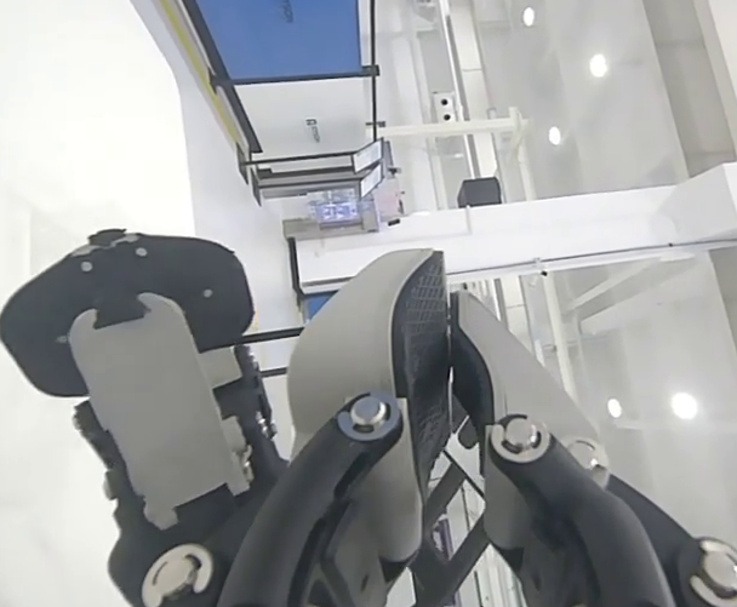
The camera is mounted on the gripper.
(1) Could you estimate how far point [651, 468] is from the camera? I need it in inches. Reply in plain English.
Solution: From the viewpoint of this photo, point [651, 468] is 192.4 in away.
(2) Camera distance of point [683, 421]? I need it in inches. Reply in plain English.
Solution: The distance from the camera to point [683, 421] is 173.9 in.
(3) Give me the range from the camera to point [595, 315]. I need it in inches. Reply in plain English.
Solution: From the viewpoint of this photo, point [595, 315] is 218.8 in away.
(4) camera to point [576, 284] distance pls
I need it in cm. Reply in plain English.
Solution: Relative to the camera, point [576, 284] sits at a depth of 572.8 cm.
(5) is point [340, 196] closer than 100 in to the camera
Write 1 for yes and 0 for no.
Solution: 0
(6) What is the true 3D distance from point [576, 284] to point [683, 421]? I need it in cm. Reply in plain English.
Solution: Point [683, 421] lies at a distance from point [576, 284] of about 185.7 cm.
